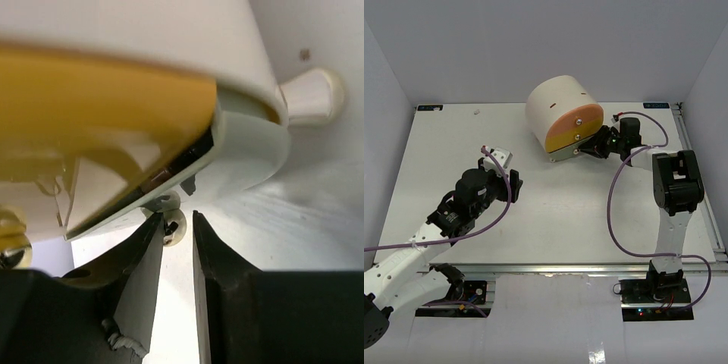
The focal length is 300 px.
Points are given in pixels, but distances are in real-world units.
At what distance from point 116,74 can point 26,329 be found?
2.01 inches

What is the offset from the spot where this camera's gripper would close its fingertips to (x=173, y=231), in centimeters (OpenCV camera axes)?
(-0.3, 0.8, 1.3)

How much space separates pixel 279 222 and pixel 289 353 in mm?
147

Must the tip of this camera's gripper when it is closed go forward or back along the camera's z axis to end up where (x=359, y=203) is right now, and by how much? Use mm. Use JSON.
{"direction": "back", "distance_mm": 22}

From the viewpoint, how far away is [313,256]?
0.152 m

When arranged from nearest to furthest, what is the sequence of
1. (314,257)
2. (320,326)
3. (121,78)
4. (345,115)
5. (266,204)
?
(320,326) → (121,78) → (345,115) → (314,257) → (266,204)

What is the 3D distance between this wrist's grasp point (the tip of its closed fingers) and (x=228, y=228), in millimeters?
72

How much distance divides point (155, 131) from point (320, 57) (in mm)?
98

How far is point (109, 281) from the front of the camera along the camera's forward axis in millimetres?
65

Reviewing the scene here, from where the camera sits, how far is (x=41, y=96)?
6.3 centimetres

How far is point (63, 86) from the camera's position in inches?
2.45

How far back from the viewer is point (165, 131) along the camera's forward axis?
0.265ft

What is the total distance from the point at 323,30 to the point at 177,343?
12.30 inches

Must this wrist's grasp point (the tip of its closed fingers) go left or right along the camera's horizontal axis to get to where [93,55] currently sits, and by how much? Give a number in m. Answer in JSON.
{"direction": "left", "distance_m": 0.017}

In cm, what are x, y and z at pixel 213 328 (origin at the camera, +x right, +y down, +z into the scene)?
(0.7, 3.1, 6.3)

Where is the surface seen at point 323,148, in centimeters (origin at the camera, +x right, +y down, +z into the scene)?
(6.7, -1.6, 13.9)

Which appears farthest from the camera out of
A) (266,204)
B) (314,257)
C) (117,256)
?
(266,204)

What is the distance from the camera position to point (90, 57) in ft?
0.205

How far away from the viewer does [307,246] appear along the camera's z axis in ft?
0.507

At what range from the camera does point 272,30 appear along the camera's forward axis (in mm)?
154

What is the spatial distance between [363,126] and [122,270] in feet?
0.365

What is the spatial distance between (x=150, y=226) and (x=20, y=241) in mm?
62

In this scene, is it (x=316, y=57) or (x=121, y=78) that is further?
(x=316, y=57)

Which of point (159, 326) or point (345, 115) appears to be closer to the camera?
point (345, 115)

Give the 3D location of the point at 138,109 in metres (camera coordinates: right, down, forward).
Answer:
(-0.010, -0.018, 0.072)

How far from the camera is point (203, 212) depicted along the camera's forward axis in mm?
234
